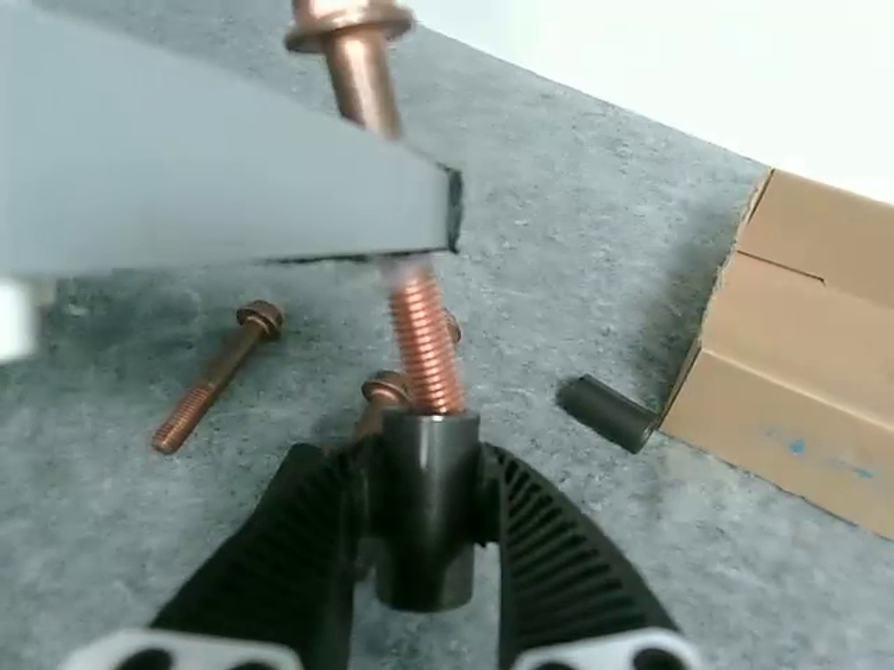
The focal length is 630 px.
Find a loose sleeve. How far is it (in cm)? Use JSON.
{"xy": [609, 411], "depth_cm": 24.8}
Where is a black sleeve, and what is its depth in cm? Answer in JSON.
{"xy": [423, 508], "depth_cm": 11.8}
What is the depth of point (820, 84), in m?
0.385
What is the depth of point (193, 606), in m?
0.079
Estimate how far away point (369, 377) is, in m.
0.265
